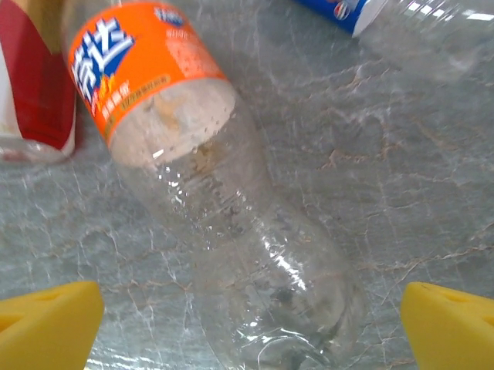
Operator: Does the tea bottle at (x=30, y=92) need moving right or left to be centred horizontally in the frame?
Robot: right
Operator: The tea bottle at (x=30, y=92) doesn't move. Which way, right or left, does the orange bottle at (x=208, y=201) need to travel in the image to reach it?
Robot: left
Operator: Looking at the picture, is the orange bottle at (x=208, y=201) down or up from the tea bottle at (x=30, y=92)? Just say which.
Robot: down
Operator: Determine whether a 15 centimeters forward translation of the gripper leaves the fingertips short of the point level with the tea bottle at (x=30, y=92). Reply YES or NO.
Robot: NO
